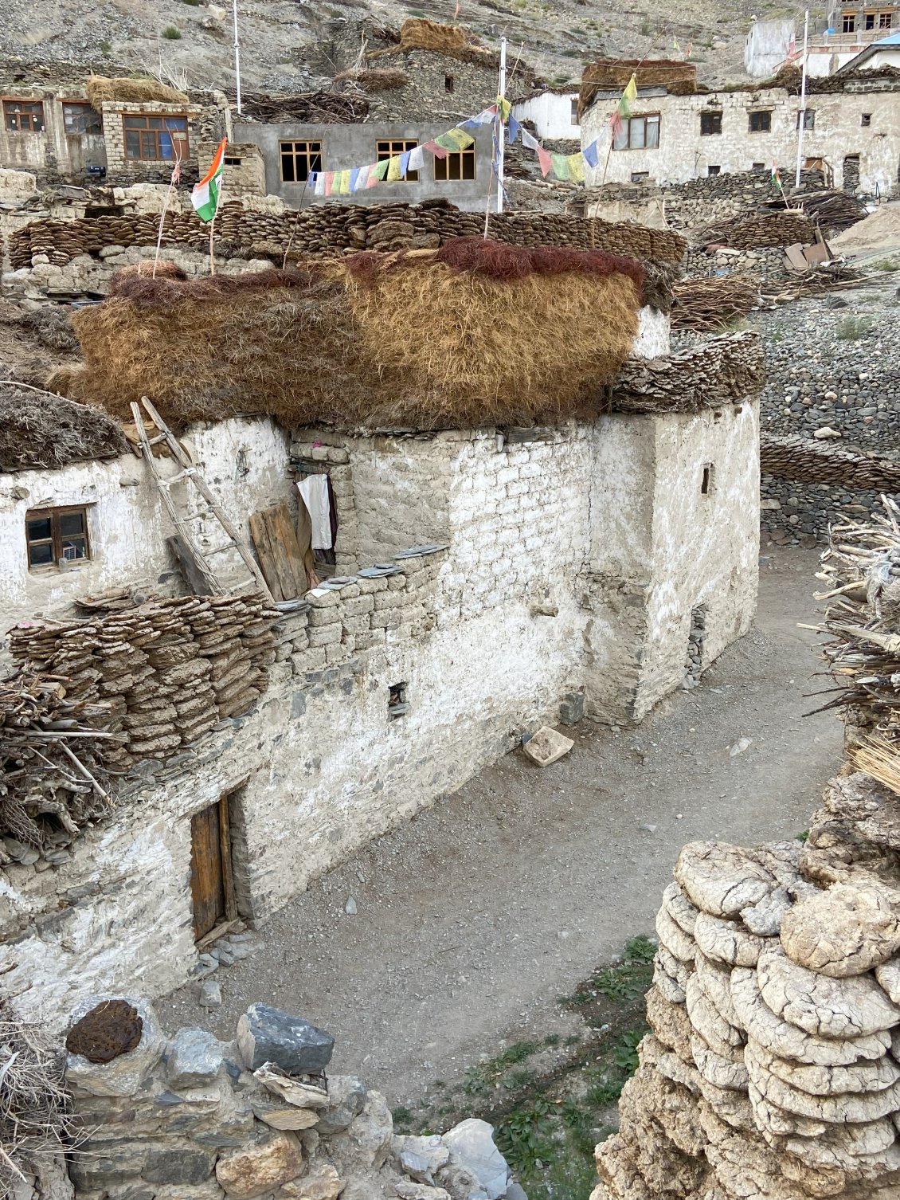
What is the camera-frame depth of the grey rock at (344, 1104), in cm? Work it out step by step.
Edge pixels: (337, 1074), (337, 1133)
Actual span across the view ≈ 34.7 cm
Apparent span = 1133 - 1074 = 59 px
Focal length ≈ 930 px
Depth = focal length · actual span / apparent span = 930 · 34.7 / 59 = 547.0 cm
